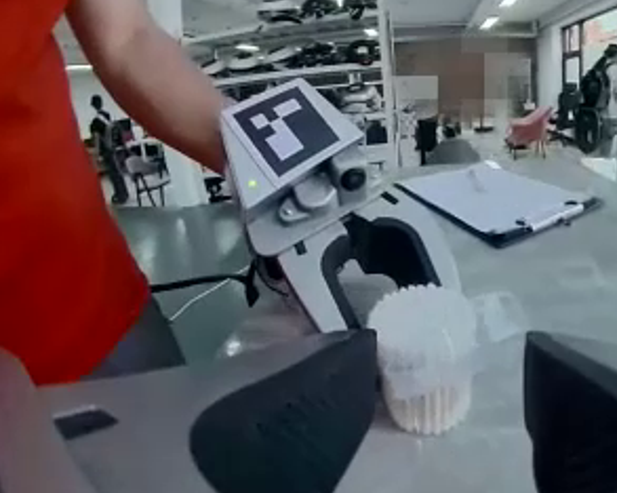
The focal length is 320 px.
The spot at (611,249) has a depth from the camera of 0.23 m.
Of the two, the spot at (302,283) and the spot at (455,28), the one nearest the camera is the spot at (302,283).
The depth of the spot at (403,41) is 4.08 m.
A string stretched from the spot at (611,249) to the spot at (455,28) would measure 5.10 m.
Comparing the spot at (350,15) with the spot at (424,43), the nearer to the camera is the spot at (350,15).
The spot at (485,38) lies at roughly 3.57 m from the camera.
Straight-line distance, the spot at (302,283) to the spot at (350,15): 2.34 m.
